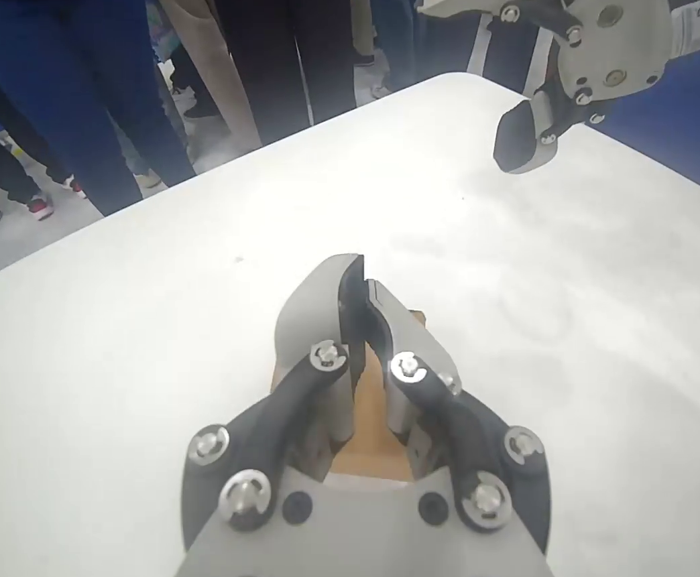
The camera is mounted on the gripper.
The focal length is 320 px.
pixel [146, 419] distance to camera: 10.4in
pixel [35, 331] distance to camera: 13.1in
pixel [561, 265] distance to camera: 11.3in
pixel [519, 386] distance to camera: 9.2in
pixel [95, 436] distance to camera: 10.3in
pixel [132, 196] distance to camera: 41.9in
